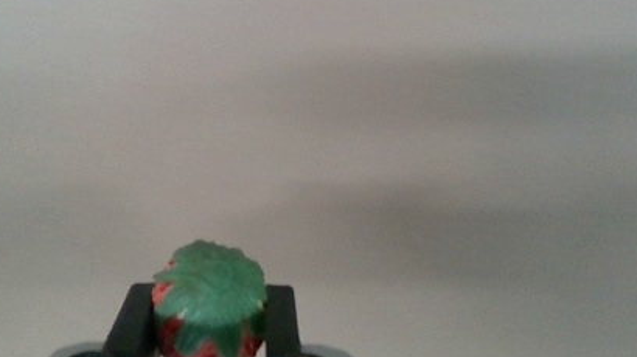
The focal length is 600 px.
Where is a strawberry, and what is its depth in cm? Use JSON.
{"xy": [210, 294], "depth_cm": 14.2}
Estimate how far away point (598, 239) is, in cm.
27.7
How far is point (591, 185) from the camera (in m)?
0.271
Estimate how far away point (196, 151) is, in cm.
28.3
